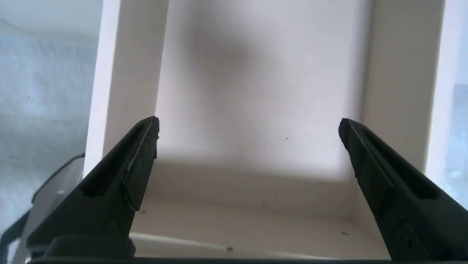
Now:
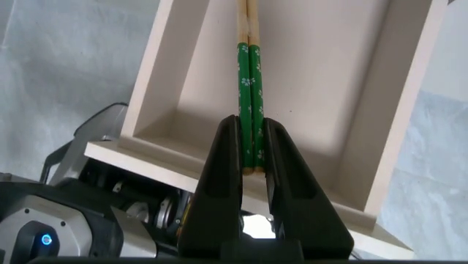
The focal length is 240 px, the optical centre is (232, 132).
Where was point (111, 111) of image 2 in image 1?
[73, 168]
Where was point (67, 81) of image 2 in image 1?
[17, 132]
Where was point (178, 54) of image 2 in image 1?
[139, 97]
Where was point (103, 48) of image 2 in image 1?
[54, 87]
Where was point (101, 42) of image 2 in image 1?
[50, 81]
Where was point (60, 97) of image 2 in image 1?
[11, 152]
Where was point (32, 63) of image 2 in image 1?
out of view
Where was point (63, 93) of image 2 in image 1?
[14, 146]
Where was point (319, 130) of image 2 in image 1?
[323, 154]
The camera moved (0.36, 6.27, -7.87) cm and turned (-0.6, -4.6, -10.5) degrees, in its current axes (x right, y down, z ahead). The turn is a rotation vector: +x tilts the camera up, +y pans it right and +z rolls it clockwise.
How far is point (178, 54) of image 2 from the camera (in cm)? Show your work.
Match in image 1: (139, 97)
Lens distortion: small
Without the rotation = (139, 97) rotated by (0.6, 4.6, 10.5) degrees = (168, 81)
Shift in y = 81 − 54 = 27 px
Pixels from centre = 81 − 132 = -51 px
Depth = (focal length × move down − pixels from centre × move ahead) ÷ shift = (240 × 6.27 − (-51) × (-7.87)) ÷ 27 = (1504.8 − 401.37) ÷ 27 = 1103.43 ÷ 27 = 40.9 cm
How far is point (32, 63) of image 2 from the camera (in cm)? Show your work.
Match in image 1: out of view, so can't triangulate
Estimated depth ≈ 93.3 cm
